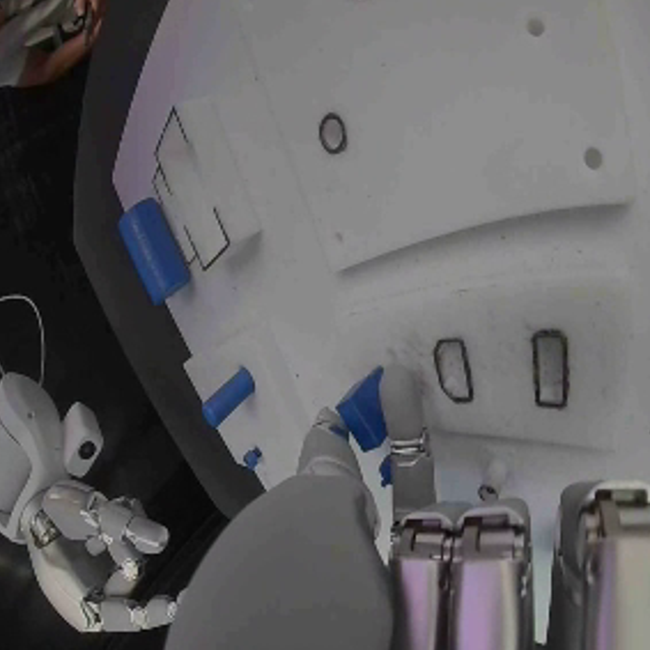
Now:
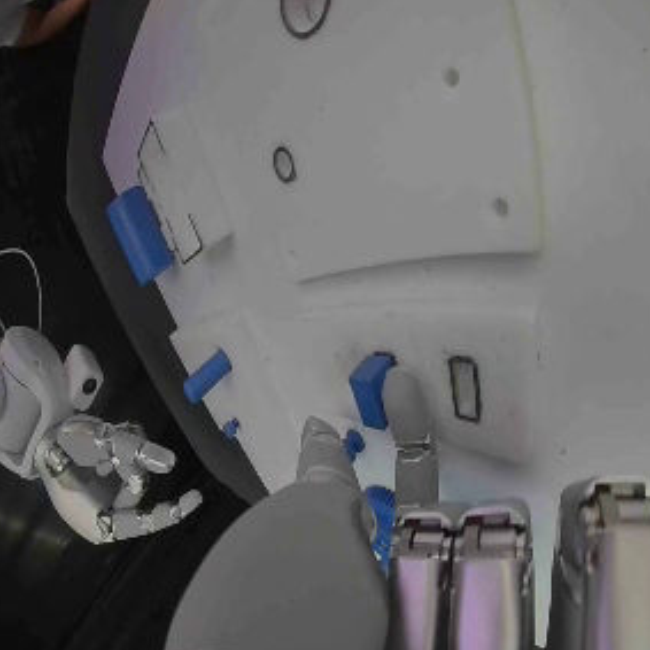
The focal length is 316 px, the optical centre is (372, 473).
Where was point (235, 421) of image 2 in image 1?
[256, 450]
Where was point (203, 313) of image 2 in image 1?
[222, 333]
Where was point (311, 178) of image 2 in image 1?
[365, 146]
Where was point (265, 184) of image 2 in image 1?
[308, 160]
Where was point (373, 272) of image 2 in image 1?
[436, 248]
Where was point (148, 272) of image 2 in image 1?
[161, 288]
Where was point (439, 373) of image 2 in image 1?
[520, 354]
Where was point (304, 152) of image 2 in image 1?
[358, 118]
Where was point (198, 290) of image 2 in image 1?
[217, 308]
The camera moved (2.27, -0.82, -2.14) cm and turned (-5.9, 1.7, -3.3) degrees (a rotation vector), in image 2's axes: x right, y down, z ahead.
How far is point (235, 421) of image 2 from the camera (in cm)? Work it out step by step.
In image 1: (256, 450)
Lens distortion: too large to triangulate
Depth by eye ≈ 26.2 cm
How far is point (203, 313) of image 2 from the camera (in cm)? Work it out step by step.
In image 1: (222, 333)
Lens distortion: too large to triangulate
Depth by eye ≈ 21.4 cm
